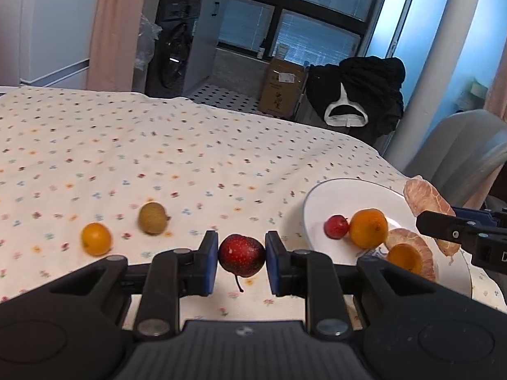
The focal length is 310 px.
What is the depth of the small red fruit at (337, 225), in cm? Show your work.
Physical size ≈ 2.6 cm
Opposite edges: (327, 236), (345, 218)
Size in pixels = √((345 − 327)² + (236 − 218)²) = 25 px
Depth = focal length × physical size / size in pixels = 310 × 2.6 / 25 = 32.2 cm
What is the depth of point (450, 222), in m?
0.172
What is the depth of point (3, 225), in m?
0.199
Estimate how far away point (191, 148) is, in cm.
38.4
